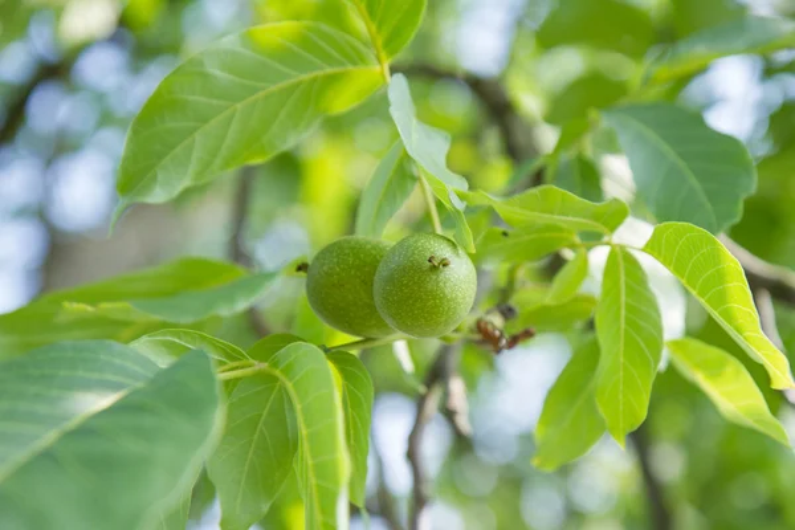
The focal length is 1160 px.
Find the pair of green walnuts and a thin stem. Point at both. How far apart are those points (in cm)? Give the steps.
Pair of green walnuts: at (392, 285), depth: about 43.7 cm
Thin stem: at (367, 343), depth: about 48.5 cm
Gap across the image: about 2.7 cm
Depth gap = 48.5 - 43.7 = 4.8 cm
Straight-line distance = sqrt(gap across the image^2 + depth gap^2) = sqrt(2.7^2 + 4.8^2) = 5.5 cm
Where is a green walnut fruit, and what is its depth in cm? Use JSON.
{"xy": [424, 285], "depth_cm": 43.1}
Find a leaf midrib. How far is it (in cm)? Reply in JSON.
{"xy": [237, 107], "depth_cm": 49.4}
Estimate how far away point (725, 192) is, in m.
0.508
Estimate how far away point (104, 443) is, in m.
0.340
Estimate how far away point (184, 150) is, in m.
0.490
